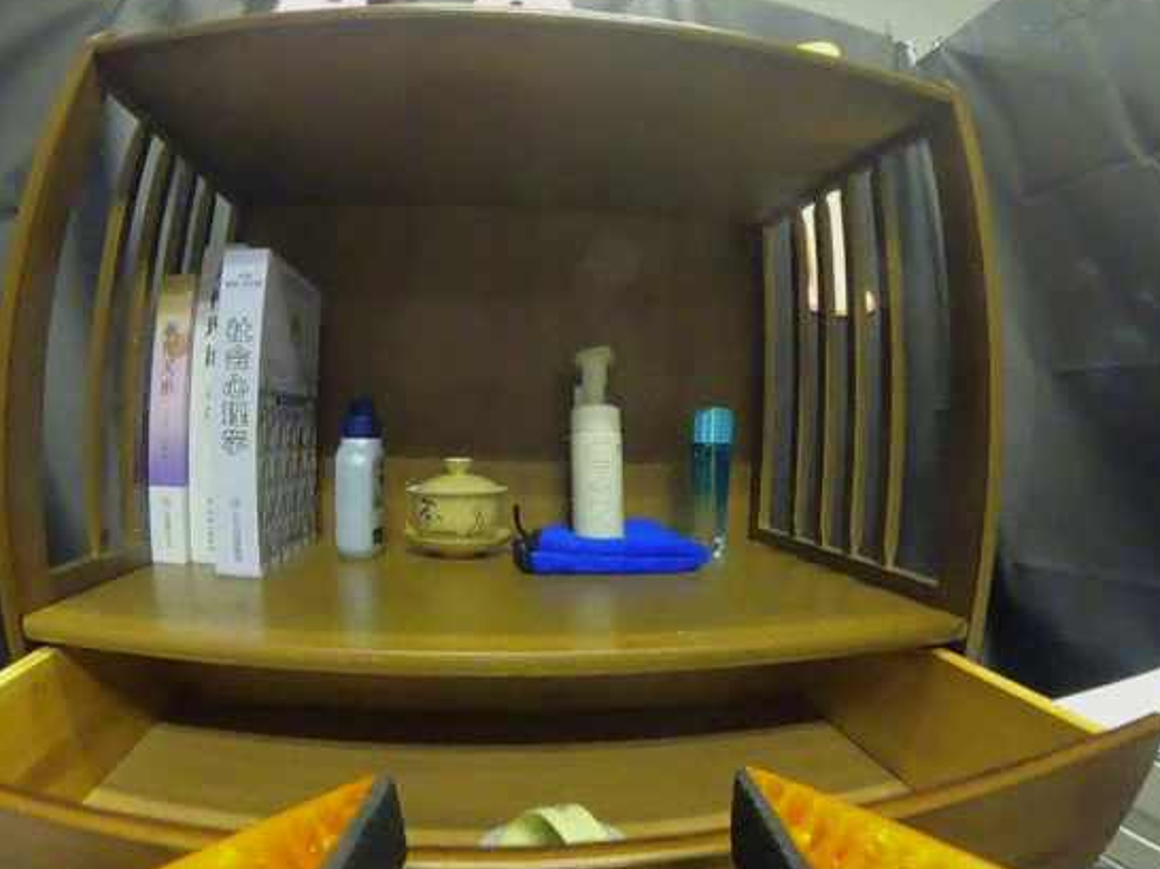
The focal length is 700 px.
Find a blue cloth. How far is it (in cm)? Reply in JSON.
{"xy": [651, 549], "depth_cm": 51.1}
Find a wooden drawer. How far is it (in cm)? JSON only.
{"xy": [92, 761], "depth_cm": 30.3}
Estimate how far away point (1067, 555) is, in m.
0.90
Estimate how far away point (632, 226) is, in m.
0.66
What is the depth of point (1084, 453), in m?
0.88
